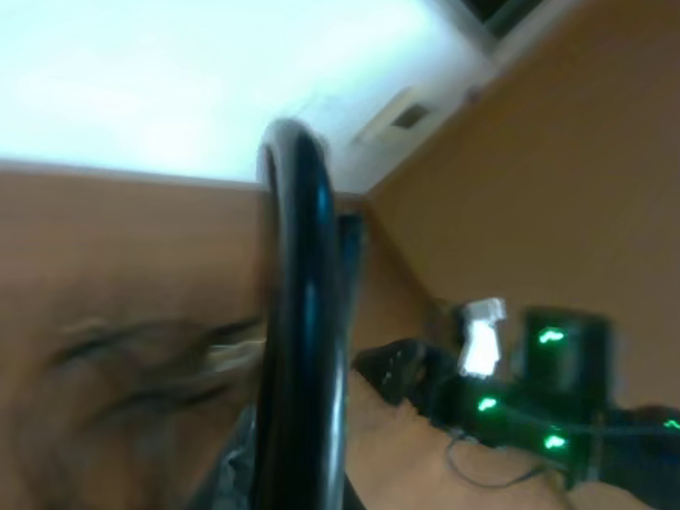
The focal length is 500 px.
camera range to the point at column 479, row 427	44.4 centimetres.
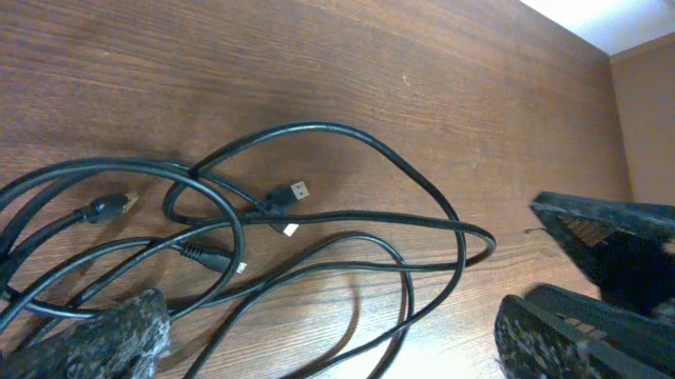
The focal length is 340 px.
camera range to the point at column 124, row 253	20.9 centimetres.
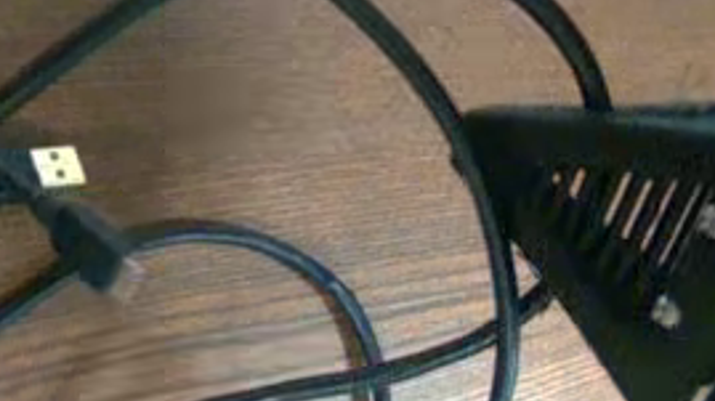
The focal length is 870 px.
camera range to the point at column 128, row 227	25.0 centimetres.
